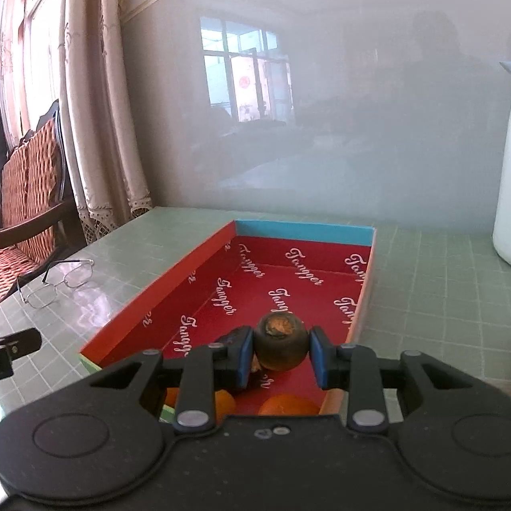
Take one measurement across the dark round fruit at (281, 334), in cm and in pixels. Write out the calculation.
True size ~ 2.7 cm
Edges: (281, 311), (281, 372)
Apparent size = 372 - 311 = 61 px
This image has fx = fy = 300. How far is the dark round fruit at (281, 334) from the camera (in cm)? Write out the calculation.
Depth = focal length * true size / apparent size = 300 * 2.7 / 61 = 13.3 cm
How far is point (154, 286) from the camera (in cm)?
24.1
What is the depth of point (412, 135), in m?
0.379
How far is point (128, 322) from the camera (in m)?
0.211
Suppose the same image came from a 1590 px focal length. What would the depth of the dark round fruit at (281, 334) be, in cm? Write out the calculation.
Depth = focal length * true size / apparent size = 1590 * 2.7 / 61 = 70.4 cm
